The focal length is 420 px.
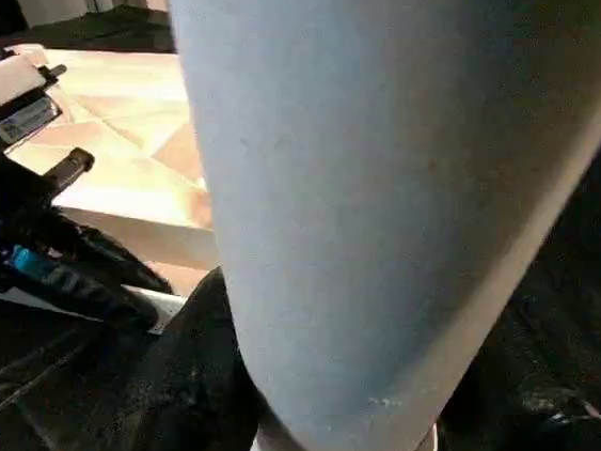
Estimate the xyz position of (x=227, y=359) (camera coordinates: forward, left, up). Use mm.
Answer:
(74, 13, -24)

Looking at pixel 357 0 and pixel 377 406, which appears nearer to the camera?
pixel 357 0

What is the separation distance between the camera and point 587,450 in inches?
2.32

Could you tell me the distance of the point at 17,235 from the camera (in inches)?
8.25

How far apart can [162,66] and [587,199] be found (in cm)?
45.5

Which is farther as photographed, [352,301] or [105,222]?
[105,222]

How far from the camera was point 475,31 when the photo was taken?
0.109ft

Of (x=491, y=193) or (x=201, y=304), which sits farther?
(x=201, y=304)

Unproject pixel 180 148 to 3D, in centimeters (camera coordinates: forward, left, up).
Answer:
(36.6, 10.3, 6.7)

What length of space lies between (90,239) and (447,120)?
245 millimetres

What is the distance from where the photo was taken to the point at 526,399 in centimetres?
6.8

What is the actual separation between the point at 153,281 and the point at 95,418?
7.6cm

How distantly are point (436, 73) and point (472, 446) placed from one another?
0.069 meters

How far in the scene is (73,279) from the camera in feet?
0.727

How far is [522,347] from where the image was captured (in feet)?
0.246

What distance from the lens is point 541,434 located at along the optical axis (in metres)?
0.064

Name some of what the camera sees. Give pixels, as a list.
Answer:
- small label-like plate [21,119]

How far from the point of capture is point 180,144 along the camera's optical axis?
371 mm
